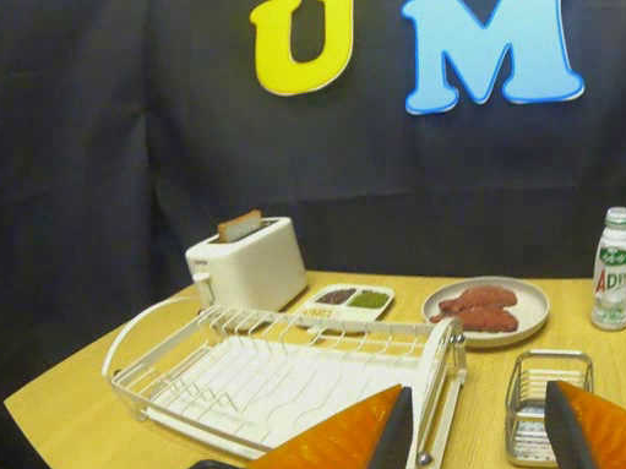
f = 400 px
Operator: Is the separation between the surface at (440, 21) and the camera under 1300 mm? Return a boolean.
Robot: true
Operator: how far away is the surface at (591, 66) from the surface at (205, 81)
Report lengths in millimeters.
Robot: 923 mm
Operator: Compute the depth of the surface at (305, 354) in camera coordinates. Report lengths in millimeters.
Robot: 571 mm
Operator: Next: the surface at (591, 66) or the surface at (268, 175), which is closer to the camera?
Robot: the surface at (591, 66)
